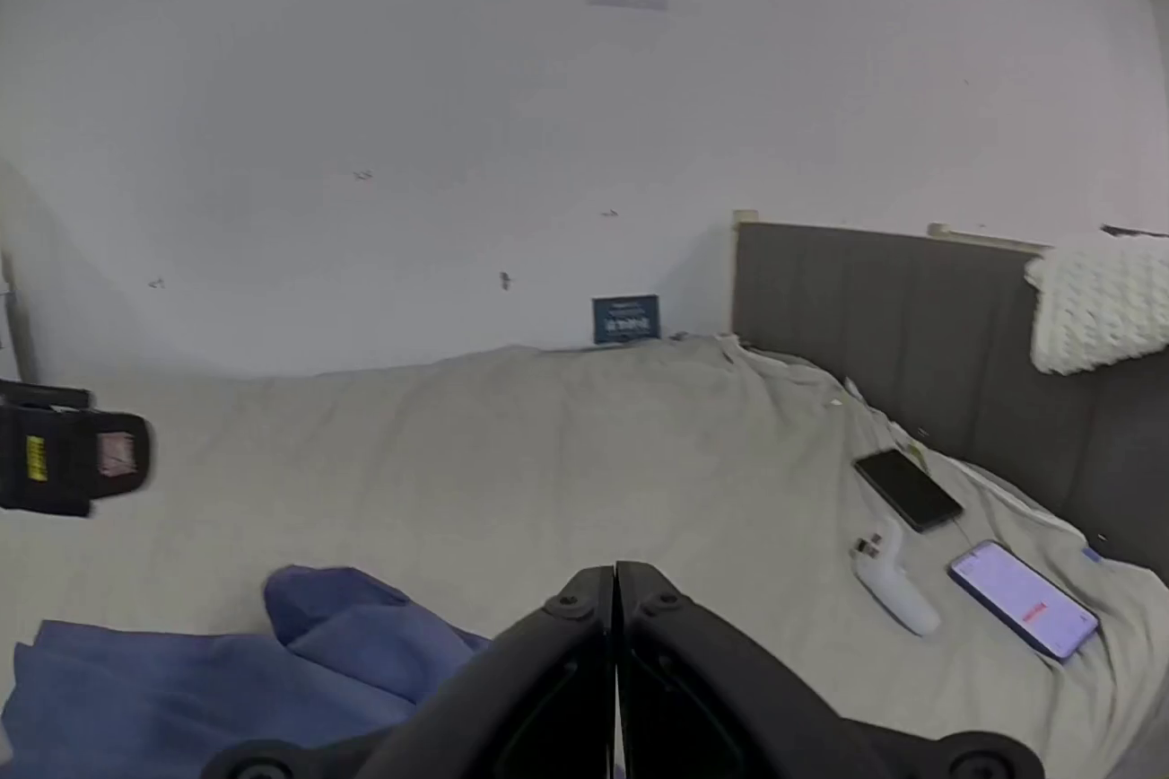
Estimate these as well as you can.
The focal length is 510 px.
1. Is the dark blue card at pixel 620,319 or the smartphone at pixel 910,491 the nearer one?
smartphone
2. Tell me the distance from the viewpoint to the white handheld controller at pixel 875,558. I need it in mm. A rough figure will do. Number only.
423
